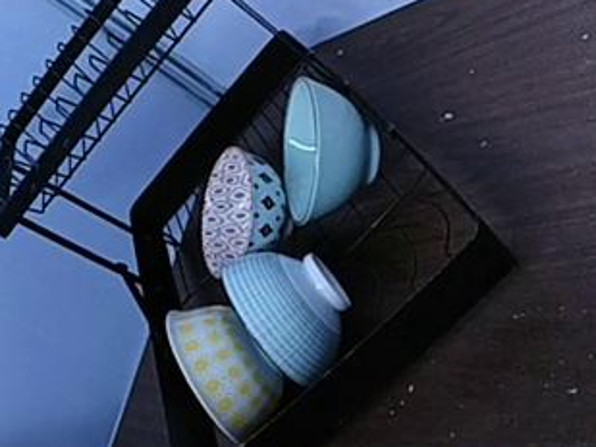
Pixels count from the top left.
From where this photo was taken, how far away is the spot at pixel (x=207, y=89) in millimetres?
About 900 mm.
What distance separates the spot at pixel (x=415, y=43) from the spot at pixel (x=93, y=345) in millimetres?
About 499 mm.
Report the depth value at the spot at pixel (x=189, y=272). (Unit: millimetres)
About 715 mm.
